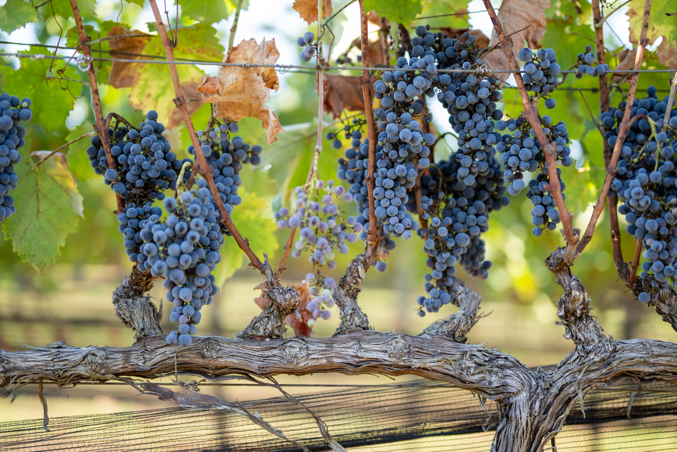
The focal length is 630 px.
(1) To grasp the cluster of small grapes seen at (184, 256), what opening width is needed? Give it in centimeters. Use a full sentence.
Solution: The true width of the cluster of small grapes seen at (184, 256) is 8.0 cm.
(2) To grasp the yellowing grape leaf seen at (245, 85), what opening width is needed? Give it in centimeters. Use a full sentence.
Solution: The true width of the yellowing grape leaf seen at (245, 85) is 8.6 cm.
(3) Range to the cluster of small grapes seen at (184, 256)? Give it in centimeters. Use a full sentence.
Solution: The camera sees the cluster of small grapes seen at (184, 256) at a depth of 61.1 cm.
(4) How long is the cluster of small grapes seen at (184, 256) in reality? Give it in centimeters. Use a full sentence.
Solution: The object referred to as the cluster of small grapes seen at (184, 256) is roughly 15.4 cm long.
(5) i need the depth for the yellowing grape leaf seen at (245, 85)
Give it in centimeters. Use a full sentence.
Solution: Looking through the camera, the yellowing grape leaf seen at (245, 85) is about 69.5 cm away.
